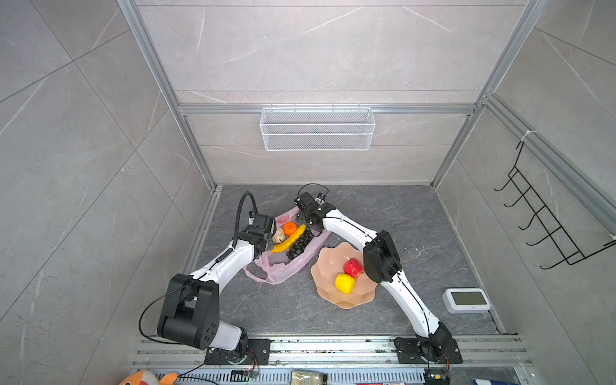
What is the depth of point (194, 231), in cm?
111.0
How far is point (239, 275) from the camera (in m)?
0.918
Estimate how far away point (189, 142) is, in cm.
103.4
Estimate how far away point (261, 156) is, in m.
1.138
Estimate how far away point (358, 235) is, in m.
0.675
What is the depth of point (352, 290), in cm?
86.0
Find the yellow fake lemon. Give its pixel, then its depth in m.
(343, 281), 0.838 m
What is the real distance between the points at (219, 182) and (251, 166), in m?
0.230
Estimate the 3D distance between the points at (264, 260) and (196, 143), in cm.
62.5
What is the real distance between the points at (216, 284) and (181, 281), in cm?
6.8
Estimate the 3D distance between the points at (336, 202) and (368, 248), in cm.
55.0
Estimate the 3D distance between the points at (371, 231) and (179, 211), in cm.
79.2
